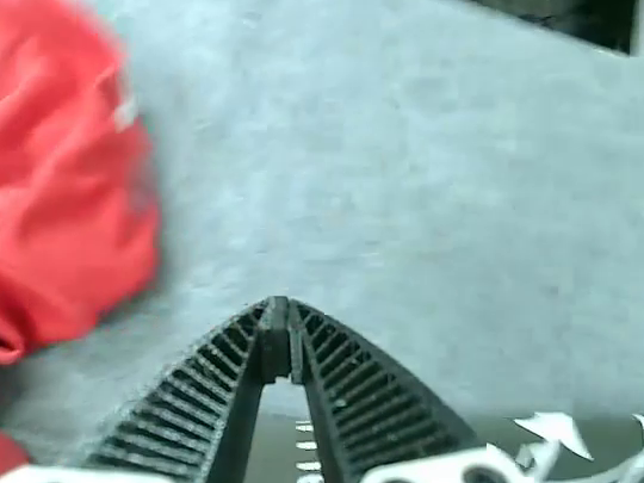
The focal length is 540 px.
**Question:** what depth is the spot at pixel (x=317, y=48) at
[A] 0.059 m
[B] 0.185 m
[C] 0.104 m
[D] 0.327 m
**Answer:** [D] 0.327 m

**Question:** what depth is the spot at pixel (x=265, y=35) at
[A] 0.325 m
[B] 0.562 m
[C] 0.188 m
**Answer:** [A] 0.325 m

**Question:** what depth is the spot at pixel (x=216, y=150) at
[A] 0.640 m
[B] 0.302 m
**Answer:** [B] 0.302 m

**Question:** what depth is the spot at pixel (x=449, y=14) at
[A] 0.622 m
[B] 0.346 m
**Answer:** [B] 0.346 m

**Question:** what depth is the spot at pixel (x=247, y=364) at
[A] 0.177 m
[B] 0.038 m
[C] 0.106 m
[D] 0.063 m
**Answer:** [C] 0.106 m

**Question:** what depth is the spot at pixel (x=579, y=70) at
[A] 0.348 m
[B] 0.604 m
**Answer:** [A] 0.348 m

